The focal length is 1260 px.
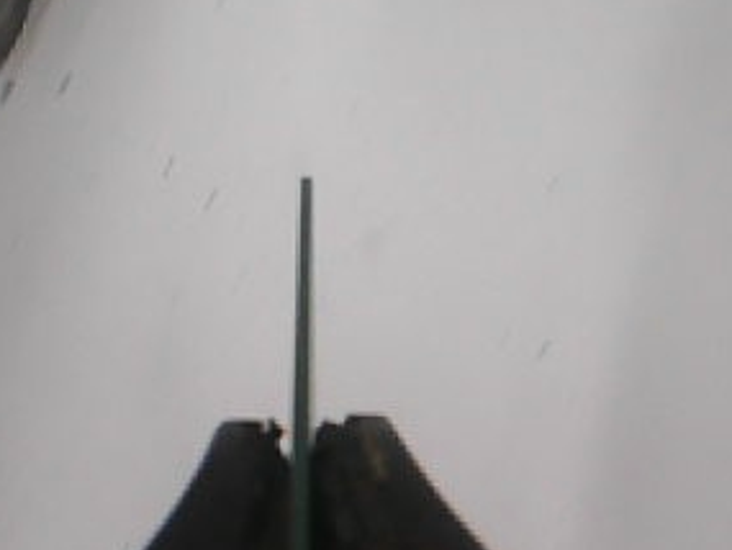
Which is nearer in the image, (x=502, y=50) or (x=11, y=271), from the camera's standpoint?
(x=11, y=271)

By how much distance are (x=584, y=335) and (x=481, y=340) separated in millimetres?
25

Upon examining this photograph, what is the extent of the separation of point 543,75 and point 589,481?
106 mm

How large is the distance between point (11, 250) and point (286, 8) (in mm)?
97

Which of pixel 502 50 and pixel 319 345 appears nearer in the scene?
pixel 319 345

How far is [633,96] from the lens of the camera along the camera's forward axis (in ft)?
1.08

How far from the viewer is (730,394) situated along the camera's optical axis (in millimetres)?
305

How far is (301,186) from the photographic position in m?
0.32

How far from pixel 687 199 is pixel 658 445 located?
0.06m

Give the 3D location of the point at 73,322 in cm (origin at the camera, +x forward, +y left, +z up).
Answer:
(30.6, 7.2, -1.2)

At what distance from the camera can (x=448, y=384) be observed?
11.98 inches

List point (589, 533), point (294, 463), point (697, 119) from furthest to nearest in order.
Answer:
1. point (697, 119)
2. point (589, 533)
3. point (294, 463)

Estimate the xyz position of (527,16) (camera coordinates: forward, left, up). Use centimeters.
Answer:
(33.7, -4.3, 6.9)

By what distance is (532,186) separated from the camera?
1.054 ft

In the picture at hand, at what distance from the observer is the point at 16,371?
30.1cm

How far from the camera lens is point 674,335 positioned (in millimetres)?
310

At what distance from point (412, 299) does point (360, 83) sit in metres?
0.06

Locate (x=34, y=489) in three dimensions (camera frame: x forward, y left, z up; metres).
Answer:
(0.293, 0.077, -0.050)

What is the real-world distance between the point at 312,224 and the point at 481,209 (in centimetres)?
4.3

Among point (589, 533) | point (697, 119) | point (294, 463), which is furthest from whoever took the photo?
point (697, 119)

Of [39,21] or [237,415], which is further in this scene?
[39,21]

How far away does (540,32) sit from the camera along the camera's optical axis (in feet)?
1.10

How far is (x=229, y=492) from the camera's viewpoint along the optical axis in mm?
109
